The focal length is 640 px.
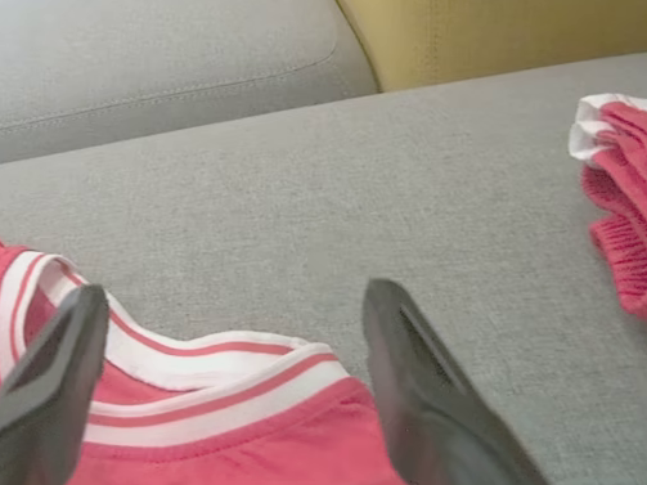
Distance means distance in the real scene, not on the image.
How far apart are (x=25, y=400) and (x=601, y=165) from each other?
230mm

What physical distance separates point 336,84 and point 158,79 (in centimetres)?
17.0

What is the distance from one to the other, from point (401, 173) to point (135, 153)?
0.581 ft

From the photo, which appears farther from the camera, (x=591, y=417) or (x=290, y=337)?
(x=290, y=337)

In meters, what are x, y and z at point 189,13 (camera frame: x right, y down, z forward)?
(-0.144, -0.247, 0.672)

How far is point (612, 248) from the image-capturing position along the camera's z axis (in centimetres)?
25.2

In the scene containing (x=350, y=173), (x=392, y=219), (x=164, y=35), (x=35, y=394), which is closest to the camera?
(x=35, y=394)

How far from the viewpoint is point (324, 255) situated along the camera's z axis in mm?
285

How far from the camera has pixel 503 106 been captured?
1.309 ft

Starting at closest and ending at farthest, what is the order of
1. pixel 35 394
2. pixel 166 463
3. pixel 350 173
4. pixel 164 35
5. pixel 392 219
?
pixel 35 394 → pixel 166 463 → pixel 392 219 → pixel 350 173 → pixel 164 35

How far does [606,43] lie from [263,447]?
1.588ft

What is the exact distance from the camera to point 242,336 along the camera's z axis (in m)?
0.231

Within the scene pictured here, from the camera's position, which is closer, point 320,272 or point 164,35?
point 320,272

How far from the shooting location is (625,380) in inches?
8.87

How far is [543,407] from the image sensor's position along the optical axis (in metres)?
0.219

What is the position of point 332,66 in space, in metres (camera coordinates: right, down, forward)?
(0.007, -0.170, 0.622)

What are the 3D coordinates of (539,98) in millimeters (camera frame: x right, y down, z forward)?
(128, -87, 405)

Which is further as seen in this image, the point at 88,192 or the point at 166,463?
the point at 88,192

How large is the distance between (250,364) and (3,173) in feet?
0.962

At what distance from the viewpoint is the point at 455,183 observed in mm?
325

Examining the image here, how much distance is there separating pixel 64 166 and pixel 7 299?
171 millimetres

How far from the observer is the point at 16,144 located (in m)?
0.578

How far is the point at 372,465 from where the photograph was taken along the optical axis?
0.637 feet
